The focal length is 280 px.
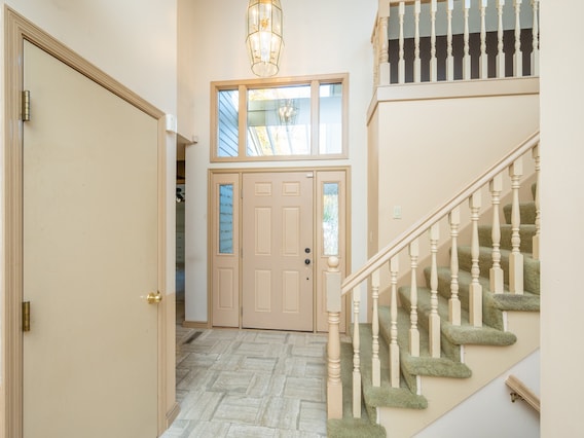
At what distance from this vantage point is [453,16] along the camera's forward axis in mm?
3285

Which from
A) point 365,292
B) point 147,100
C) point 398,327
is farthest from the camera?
point 365,292

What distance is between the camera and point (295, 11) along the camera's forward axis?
11.3ft

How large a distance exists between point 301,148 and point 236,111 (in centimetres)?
99

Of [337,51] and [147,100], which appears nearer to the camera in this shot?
[147,100]

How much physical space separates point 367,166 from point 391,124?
67cm

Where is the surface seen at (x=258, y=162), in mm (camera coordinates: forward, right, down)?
(3539, -417, -699)

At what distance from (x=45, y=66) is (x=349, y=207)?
2.86 m

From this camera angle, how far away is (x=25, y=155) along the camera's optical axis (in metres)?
0.99

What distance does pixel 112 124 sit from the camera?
1397 mm

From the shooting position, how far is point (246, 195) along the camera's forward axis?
11.7 feet

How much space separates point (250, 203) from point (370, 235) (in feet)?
4.92

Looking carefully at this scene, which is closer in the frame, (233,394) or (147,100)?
(147,100)

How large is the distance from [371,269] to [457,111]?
196 centimetres

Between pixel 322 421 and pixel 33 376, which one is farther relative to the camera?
pixel 322 421

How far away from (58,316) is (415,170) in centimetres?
281

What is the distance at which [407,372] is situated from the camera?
1.74m

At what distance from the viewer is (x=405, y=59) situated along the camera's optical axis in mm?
3849

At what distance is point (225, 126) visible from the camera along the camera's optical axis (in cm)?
369

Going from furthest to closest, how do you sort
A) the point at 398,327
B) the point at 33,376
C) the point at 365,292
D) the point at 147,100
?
the point at 365,292
the point at 398,327
the point at 147,100
the point at 33,376

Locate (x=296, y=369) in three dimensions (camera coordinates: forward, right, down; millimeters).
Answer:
(2614, 42, 1385)

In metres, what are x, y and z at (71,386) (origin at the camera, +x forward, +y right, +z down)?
(1.16, -0.91, 0.69)

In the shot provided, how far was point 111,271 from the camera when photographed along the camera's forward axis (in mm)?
1384
